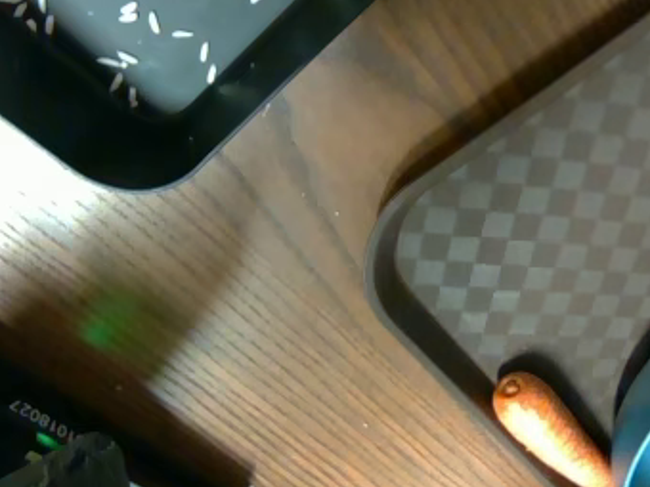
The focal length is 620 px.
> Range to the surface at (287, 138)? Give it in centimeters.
Its depth is about 22.8 centimeters.
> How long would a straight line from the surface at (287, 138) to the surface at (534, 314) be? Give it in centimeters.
That's roughly 13.6 centimeters.
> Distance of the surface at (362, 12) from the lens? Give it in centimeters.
Looks like 19.0 centimeters.
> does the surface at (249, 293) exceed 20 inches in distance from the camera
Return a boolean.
False
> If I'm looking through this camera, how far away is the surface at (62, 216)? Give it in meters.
It's roughly 0.238 meters from the lens.
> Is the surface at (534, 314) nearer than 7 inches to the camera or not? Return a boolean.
False
